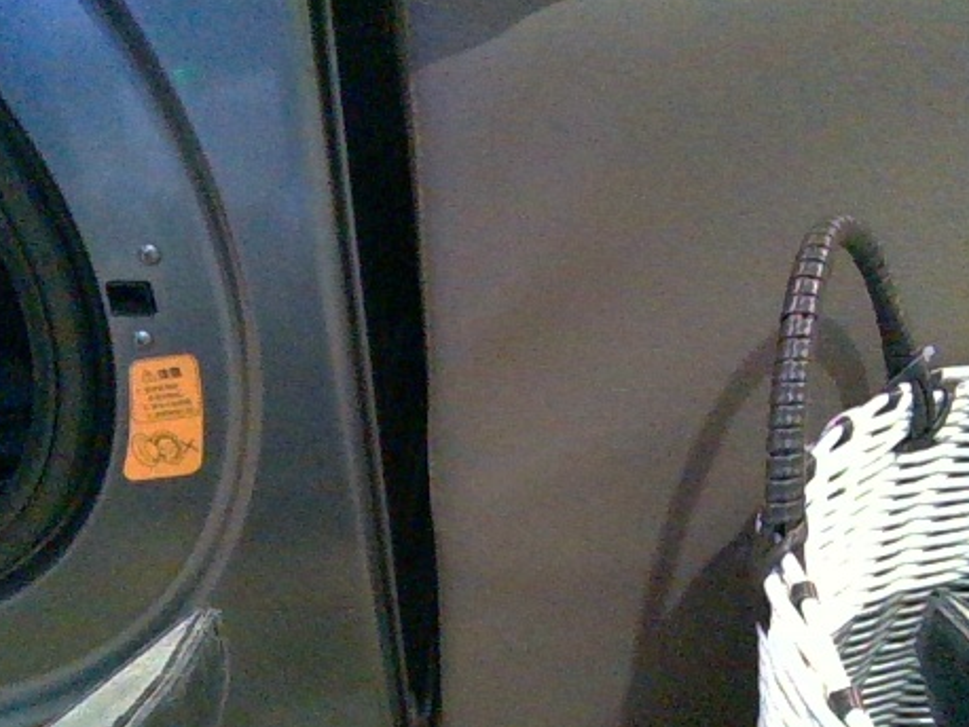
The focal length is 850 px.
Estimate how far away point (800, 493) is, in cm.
24.3
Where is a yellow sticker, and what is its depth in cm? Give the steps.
Position in the image: (166, 383)
Edges: (130, 418), (202, 418)
Apparent span = 202 − 130 = 72 px
True span ≈ 3.3 cm
Distance from the camera = focal length × true span ÷ apparent span = 850 × 3.3 ÷ 72 = 39.0 cm
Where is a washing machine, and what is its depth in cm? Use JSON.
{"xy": [89, 389], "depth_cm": 36.8}
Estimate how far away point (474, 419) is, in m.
0.392
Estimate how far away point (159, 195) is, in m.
0.320
